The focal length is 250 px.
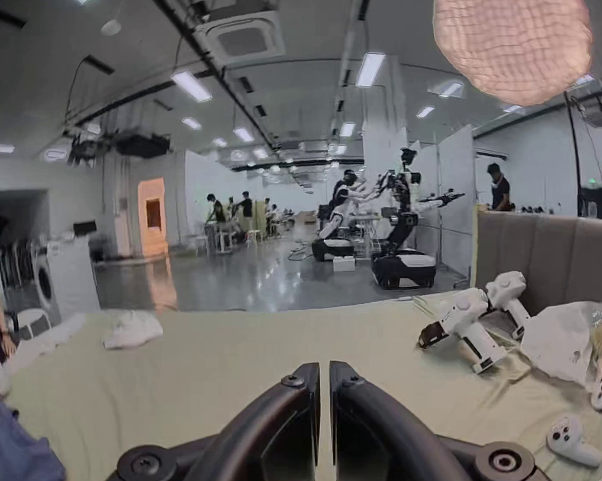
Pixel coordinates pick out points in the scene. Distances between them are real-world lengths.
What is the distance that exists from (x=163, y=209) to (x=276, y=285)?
5330mm

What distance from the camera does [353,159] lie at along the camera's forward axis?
7069mm

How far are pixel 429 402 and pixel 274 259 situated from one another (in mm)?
4384

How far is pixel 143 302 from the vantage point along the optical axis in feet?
8.747

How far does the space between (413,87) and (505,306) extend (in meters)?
7.165

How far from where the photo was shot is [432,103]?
5.829 m

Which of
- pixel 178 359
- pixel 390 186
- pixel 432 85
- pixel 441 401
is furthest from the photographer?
pixel 432 85

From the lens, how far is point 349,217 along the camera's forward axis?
4.019m

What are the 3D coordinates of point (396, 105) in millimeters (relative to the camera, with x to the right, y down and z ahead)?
(2303, -3490, 5345)

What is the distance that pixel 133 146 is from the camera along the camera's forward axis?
561.9 cm

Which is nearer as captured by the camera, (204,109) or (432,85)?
(432,85)

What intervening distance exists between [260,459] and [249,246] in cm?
632.8

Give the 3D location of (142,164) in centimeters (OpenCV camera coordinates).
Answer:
(-490.5, -236.2, 641.7)

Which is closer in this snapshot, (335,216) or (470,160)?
(470,160)

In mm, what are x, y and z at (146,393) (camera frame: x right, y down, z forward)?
(-379, 346, 434)

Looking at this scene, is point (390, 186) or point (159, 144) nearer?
point (390, 186)

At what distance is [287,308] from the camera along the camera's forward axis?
2.237 metres

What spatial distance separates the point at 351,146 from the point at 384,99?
74.96 inches

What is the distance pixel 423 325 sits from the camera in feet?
2.261

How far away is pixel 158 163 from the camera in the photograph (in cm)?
643.1

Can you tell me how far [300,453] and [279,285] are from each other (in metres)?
3.013

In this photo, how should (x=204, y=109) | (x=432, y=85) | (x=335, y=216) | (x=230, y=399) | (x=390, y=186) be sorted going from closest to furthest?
(x=230, y=399) < (x=390, y=186) < (x=335, y=216) < (x=432, y=85) < (x=204, y=109)

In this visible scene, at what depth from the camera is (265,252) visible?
5.340m
